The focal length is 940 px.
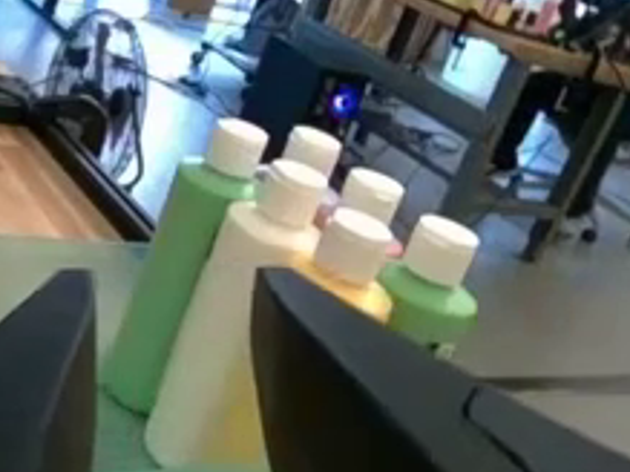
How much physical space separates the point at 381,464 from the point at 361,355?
1.1cm

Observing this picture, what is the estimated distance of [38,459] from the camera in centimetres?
6.3

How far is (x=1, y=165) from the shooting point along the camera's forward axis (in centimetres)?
72.9

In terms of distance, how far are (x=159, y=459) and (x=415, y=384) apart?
0.415 meters

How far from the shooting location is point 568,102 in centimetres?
368.1

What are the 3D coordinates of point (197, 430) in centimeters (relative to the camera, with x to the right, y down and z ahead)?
(-5.8, 9.3, 45.9)

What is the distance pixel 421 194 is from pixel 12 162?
3118 millimetres

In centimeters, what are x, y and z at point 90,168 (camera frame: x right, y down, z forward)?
(-18.5, -5.5, 75.5)

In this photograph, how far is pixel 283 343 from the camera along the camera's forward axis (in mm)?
98

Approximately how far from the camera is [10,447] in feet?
0.208

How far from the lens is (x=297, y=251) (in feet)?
1.400

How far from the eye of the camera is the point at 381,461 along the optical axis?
0.254ft

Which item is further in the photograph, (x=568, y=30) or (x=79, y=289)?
(x=568, y=30)

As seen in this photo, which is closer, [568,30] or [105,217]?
[105,217]

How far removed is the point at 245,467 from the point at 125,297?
18.4 centimetres

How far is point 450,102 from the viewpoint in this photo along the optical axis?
3528 mm

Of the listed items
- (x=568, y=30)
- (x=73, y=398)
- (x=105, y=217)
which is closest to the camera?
(x=73, y=398)

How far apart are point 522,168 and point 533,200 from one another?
0.147 m

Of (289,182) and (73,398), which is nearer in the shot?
(73,398)

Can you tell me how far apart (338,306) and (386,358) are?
0.045ft

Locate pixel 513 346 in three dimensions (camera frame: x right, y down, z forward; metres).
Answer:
(0.575, 0.327, 3.065)

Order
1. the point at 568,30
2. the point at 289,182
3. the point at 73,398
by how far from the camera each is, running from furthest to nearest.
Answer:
the point at 568,30 → the point at 289,182 → the point at 73,398

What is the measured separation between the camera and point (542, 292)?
11.946 ft
